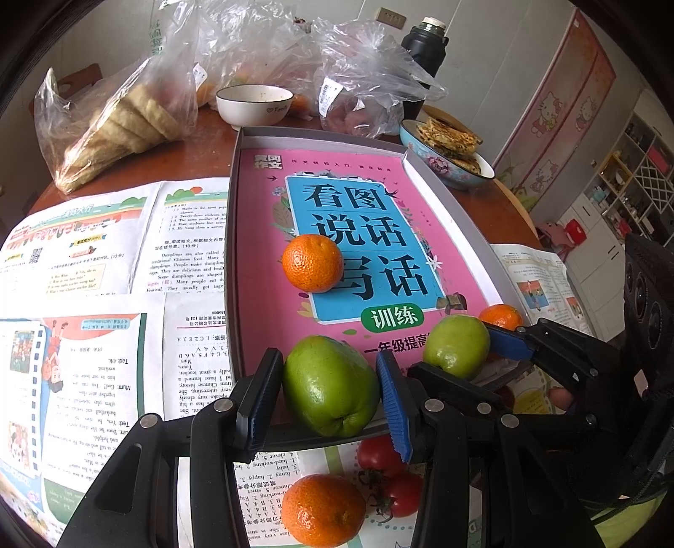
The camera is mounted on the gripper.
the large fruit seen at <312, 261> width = 38 millimeters
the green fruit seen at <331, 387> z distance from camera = 95 millimeters
